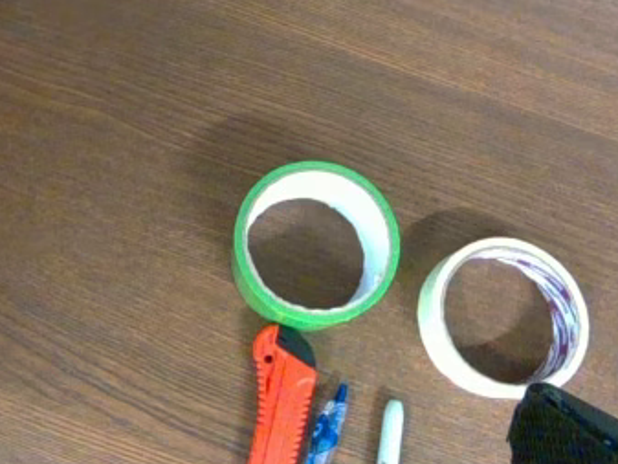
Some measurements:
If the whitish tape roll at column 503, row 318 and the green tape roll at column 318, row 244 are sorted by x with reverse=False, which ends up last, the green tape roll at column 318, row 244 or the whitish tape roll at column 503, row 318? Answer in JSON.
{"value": "the whitish tape roll"}

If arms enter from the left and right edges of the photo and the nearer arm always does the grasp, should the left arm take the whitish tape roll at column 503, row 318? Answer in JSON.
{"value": "no"}

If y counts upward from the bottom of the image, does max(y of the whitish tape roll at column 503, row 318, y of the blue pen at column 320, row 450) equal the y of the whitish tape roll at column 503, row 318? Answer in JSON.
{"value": "yes"}

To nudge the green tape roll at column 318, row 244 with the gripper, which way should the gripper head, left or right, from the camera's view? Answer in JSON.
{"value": "right"}

